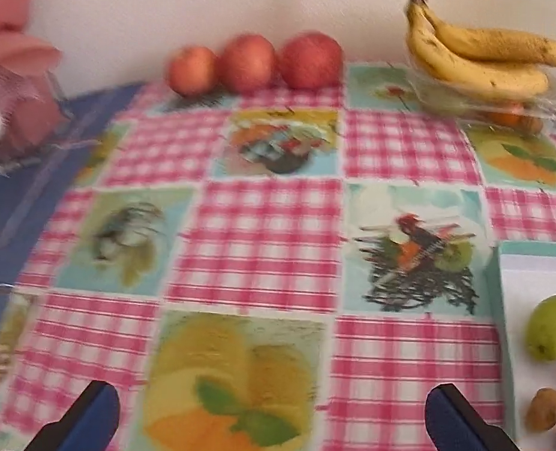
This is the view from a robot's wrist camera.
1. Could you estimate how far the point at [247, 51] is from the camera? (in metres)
about 0.402 metres
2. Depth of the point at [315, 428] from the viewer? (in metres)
about 0.183 metres
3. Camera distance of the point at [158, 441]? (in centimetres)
about 18.6 centimetres
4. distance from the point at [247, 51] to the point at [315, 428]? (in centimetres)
about 39.3 centimetres
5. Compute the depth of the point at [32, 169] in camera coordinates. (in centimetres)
about 42.3 centimetres
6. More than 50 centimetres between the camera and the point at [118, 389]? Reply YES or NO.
NO
